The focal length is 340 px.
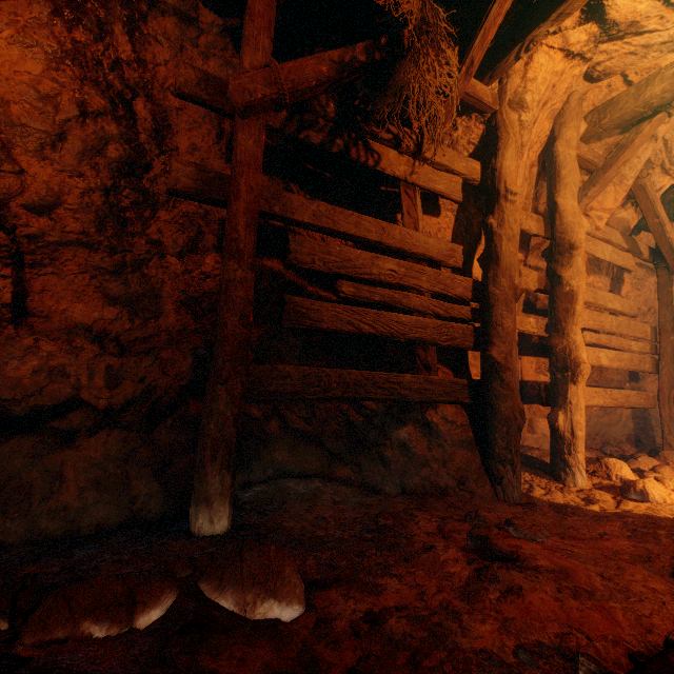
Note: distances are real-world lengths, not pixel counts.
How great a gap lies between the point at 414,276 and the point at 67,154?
9.07ft

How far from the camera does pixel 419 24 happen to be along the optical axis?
2678 millimetres

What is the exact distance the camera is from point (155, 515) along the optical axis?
2.18m

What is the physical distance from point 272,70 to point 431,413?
2951 millimetres

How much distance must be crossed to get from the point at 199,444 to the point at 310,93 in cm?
258

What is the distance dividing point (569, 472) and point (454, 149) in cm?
372

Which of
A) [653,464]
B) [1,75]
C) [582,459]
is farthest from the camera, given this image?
[653,464]

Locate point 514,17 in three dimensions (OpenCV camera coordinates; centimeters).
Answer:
(168, -303, 320)

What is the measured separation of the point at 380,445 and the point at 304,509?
0.99 metres

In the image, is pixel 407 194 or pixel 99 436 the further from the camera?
pixel 407 194

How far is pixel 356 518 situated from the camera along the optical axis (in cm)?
235

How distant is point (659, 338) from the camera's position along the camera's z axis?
5.13m

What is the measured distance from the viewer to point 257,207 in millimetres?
2283

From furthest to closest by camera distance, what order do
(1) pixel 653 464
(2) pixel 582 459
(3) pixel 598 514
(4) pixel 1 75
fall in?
(1) pixel 653 464 → (2) pixel 582 459 → (3) pixel 598 514 → (4) pixel 1 75

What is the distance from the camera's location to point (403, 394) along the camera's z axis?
9.67 ft

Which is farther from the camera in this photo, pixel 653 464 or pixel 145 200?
pixel 653 464

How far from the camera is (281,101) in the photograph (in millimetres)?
2285

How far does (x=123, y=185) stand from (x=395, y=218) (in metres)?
2.40

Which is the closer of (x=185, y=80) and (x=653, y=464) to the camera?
(x=185, y=80)

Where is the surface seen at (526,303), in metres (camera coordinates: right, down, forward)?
(2.63, -0.46, 4.69)

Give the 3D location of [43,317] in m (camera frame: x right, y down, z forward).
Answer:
(-1.94, -0.13, 2.22)

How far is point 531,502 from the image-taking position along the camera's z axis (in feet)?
10.2

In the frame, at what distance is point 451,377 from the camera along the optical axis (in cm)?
322
